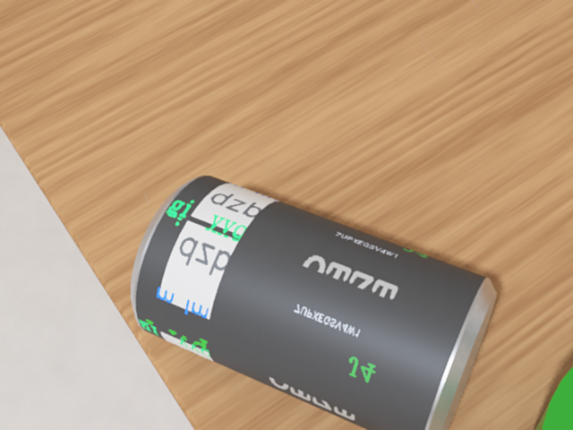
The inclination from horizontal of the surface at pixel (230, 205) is 22°.
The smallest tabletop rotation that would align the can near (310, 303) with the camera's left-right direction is 26°.
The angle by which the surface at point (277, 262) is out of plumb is 84°.
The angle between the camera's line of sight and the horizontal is 57°.
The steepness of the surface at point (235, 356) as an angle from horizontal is 77°.
